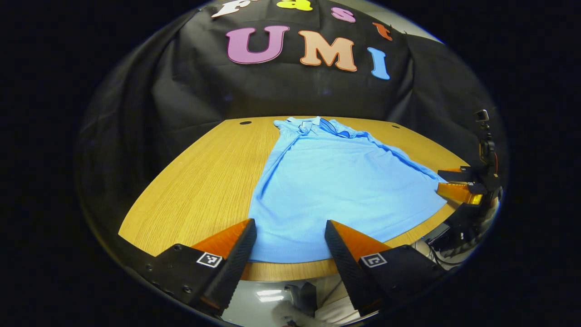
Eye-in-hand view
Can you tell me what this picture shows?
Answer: A light blue collared shirt is laid out on a wooden table, with a pair of gripper jaws reaching in from the bottom of the view.
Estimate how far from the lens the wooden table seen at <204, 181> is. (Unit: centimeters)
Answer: ~23.0 cm
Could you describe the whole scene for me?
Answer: Through a round fisheye view, a light blue shirt lies spread on a wooden table, with black and orange gripper fingers in front of it and another similar gripper at the right. Behind the table hangs a dark cloth decorated with colourful letters, including a row that reads UMI. The area outside the round view is black.
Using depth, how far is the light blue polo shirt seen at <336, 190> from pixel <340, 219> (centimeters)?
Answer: ~5.9 cm
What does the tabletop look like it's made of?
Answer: Light-coloured wood
